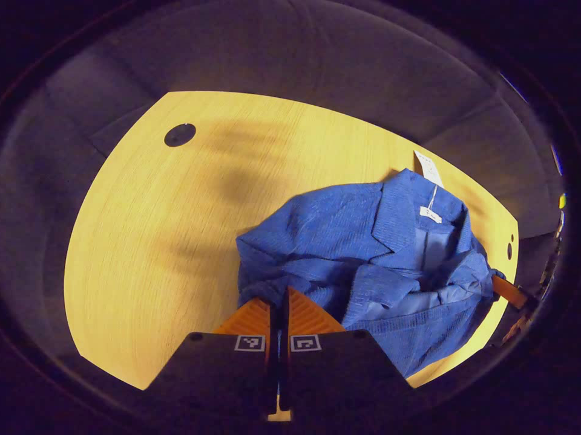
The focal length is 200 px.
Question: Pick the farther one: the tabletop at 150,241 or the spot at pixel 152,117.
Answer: spot at pixel 152,117

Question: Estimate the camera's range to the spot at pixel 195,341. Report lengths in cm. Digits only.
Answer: 6.3

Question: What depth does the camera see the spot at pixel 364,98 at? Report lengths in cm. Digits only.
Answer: 23.2

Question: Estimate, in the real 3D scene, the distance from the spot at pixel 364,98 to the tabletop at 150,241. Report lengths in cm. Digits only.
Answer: 39.3

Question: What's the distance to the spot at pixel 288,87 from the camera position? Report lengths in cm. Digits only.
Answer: 24.5

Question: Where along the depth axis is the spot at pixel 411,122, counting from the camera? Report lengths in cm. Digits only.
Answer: 24.0

